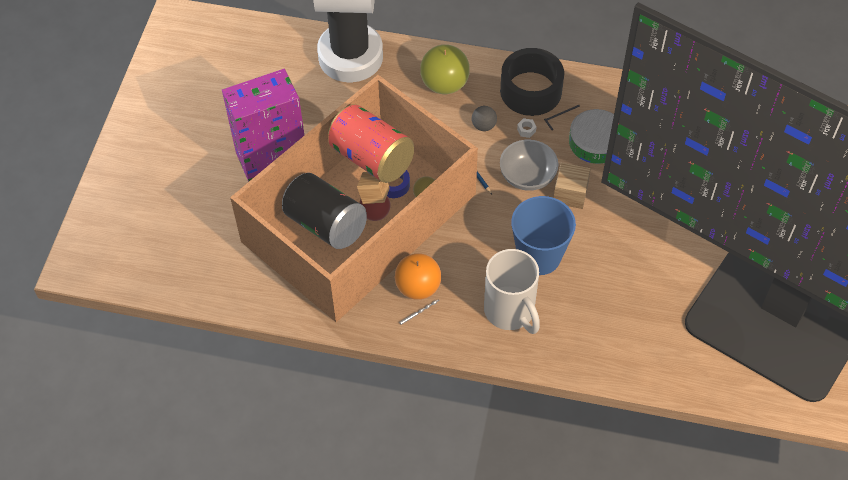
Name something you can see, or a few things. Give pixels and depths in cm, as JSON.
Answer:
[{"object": "mug", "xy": [512, 279], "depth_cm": 187.9}, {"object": "box", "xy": [263, 119], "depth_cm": 189.0}]

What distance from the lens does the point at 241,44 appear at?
214.5 centimetres

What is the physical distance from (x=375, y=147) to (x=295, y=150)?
12.5 centimetres

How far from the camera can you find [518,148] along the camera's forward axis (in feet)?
6.580

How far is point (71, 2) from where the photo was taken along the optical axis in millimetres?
3219

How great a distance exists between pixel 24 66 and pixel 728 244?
1.953m

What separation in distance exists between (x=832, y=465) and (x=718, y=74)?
129.0 cm

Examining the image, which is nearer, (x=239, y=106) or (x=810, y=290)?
(x=810, y=290)

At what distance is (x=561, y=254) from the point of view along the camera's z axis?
1.864 metres

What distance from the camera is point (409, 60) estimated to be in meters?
2.124

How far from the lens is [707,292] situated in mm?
1881

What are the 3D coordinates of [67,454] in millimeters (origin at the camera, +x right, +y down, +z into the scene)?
(-707, 425, 2593)

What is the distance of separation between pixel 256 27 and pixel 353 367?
818mm

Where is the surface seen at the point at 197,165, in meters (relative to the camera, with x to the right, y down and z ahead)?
(-0.350, -0.115, 2.018)

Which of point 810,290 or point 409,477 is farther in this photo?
point 409,477

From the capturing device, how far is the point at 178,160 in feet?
6.638

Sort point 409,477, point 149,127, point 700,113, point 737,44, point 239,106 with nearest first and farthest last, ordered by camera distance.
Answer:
point 700,113, point 239,106, point 149,127, point 409,477, point 737,44

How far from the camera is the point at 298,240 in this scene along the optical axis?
1941 mm
